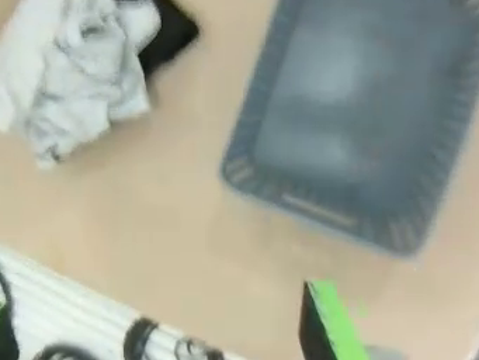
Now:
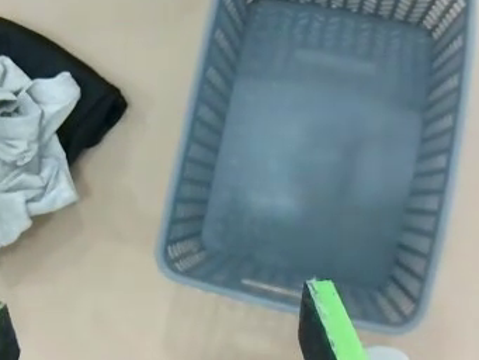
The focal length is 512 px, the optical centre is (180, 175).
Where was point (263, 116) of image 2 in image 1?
[317, 59]
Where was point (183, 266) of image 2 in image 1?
[236, 179]
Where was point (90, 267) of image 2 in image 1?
[156, 167]
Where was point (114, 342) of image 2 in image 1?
[170, 231]
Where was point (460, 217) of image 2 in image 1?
[469, 171]
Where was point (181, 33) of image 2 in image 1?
out of view
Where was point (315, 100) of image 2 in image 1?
[362, 52]
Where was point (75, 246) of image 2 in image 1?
[145, 148]
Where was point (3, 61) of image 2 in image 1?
out of view
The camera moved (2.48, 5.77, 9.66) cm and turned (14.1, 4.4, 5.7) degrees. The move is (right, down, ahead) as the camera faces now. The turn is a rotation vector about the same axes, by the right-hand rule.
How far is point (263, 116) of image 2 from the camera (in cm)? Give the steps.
Same point in image 1: (317, 59)
Lens distortion: too large to triangulate
Estimated depth ≈ 51.8 cm
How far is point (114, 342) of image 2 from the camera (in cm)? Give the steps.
Same point in image 1: (170, 231)
Lens distortion: too large to triangulate
Estimated depth ≈ 55.0 cm
